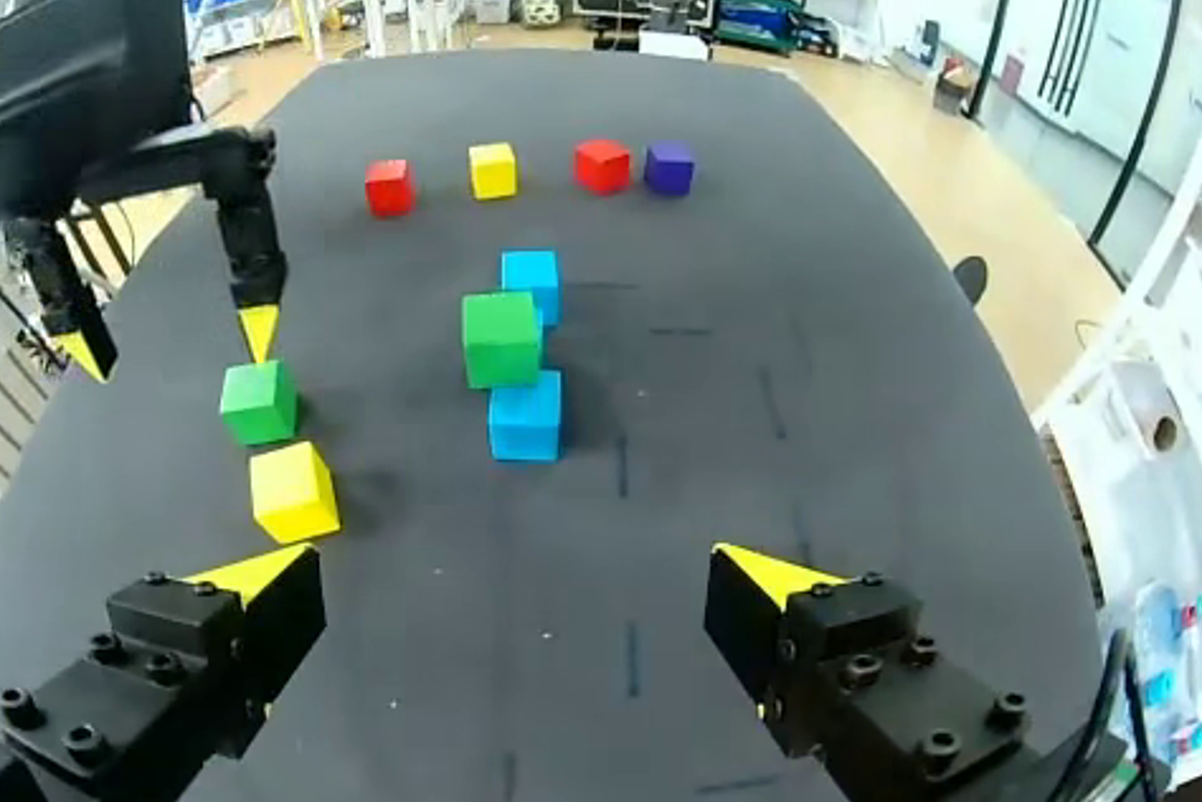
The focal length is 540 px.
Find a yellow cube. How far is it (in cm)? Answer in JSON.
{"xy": [295, 491], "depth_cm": 19.9}
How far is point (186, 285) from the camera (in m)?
0.334
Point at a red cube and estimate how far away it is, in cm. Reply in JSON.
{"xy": [386, 181], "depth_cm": 35.7}
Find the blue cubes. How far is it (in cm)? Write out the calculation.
Pixel: (526, 414)
Opposite edges: (488, 416), (561, 416)
Size in the image = 561 − 488 = 73 px
Real size ≈ 3.1 cm
Depth = focal length × real size ÷ size in the image = 540 × 3.1 ÷ 73 = 22.9 cm
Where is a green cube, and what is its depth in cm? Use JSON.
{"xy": [257, 399], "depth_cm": 23.1}
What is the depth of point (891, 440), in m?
0.245
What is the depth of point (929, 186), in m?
2.068
